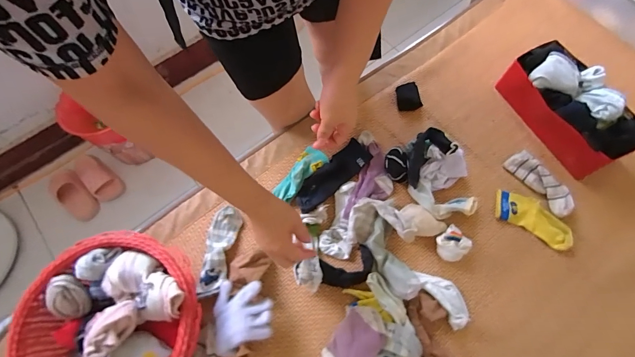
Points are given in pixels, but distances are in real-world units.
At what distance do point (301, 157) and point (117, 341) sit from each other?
1.420 ft

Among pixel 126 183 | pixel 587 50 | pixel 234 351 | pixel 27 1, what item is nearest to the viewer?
pixel 27 1

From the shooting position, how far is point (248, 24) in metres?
0.489

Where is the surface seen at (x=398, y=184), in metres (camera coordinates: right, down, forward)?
(0.173, 0.012, 0.687)

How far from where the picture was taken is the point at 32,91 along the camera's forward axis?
1.126 m

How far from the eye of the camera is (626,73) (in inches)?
31.06

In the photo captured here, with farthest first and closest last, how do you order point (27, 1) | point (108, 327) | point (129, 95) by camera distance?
point (108, 327)
point (129, 95)
point (27, 1)

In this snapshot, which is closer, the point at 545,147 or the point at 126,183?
the point at 545,147

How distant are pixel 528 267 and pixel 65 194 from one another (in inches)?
54.95

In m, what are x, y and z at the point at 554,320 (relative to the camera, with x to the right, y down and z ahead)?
(0.438, 0.262, 0.591)

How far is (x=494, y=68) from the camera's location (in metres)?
0.795

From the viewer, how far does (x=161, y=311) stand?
1.683 feet

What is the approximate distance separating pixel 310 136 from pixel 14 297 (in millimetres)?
1152

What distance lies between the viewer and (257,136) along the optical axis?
1432 mm

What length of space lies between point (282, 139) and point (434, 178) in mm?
334

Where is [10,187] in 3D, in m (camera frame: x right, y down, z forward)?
(-1.086, 0.032, 1.217)

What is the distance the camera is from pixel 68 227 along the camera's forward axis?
118.5 cm

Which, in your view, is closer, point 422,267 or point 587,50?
point 422,267

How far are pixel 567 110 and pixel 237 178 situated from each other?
66.7 centimetres

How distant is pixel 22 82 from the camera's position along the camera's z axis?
111.9 centimetres

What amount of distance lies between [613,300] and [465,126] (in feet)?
1.429

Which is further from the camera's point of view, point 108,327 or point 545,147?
point 545,147

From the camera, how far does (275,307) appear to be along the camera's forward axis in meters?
0.602
